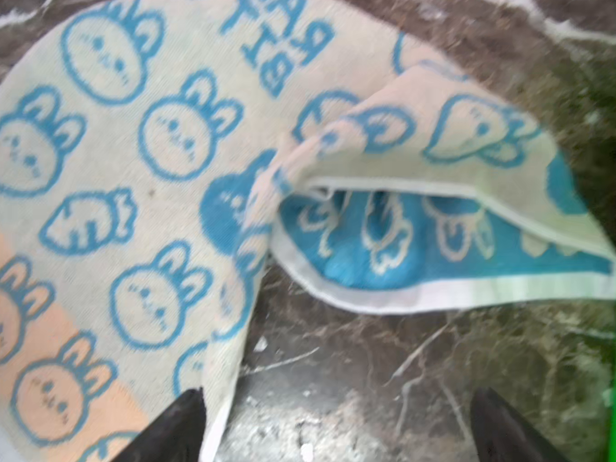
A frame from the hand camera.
Compared with the spot at (41,183), is the spot at (507,264) farther from the camera? -> no
Who's farther from the camera here, the spot at (60,406) or the spot at (613,150)? -> spot at (60,406)
Guess how far the spot at (302,282) is from the lens. Give it in centimeters. -> 19
How much distance separates the camera from the spot at (524,111) in centimeters? -> 18
Is the spot at (158,160) out past 50 cm from the camera? -> no
